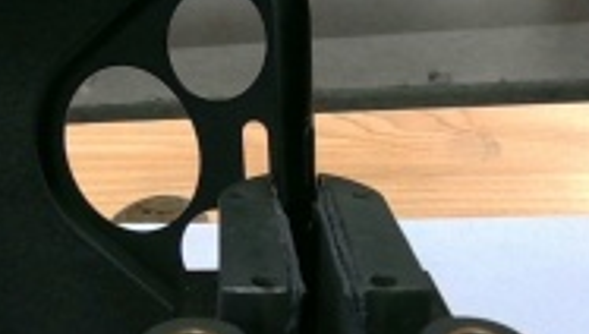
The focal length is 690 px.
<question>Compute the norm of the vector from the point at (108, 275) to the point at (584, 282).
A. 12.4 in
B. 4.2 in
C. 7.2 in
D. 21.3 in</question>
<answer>C. 7.2 in</answer>
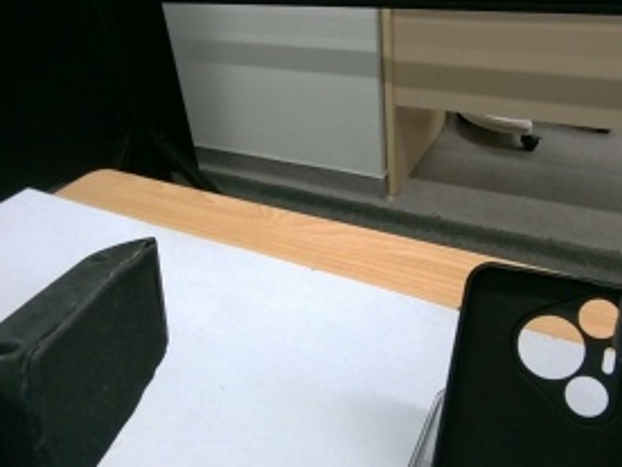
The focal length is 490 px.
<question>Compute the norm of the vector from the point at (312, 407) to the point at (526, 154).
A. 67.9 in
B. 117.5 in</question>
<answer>A. 67.9 in</answer>
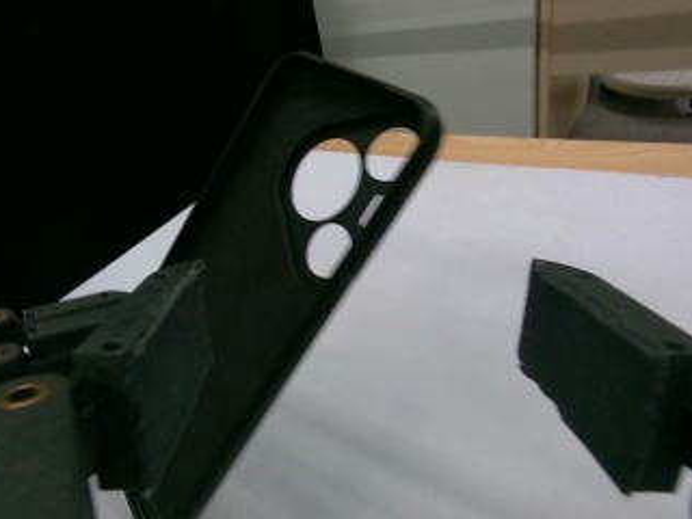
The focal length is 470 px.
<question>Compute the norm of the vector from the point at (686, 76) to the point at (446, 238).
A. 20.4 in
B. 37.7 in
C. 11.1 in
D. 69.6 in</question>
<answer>D. 69.6 in</answer>
